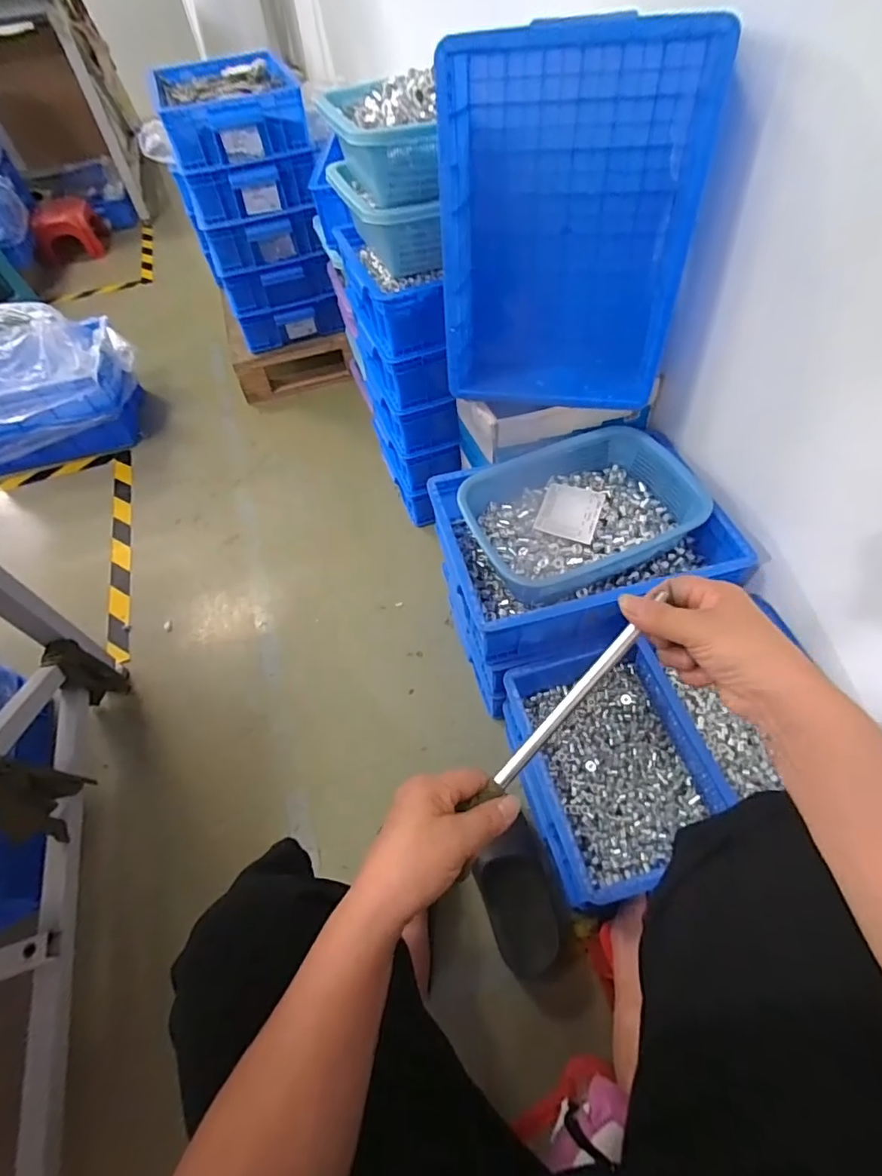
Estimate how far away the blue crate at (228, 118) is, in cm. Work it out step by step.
Endpoints: (159, 121), (303, 95)
Real span ~ 34.5 cm
Apparent span = sqrt((303 - 159)**2 + (121 - 95)**2) = 146 px
Focal length ~ 520 px
Depth = focal length * real span / apparent span = 520 * 34.5 / 146 = 122.9 cm
